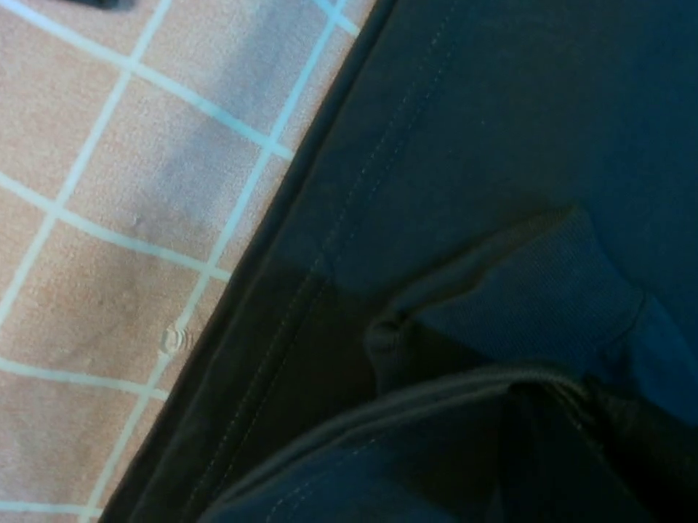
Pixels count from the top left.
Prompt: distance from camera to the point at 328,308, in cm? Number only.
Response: 19.3

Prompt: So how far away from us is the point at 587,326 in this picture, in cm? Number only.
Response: 21.3

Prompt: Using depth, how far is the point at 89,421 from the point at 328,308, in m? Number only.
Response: 0.075

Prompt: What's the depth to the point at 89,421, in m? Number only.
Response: 0.181

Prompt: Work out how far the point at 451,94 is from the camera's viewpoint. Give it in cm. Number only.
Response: 19.7

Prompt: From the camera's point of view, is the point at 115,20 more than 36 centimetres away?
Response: No.

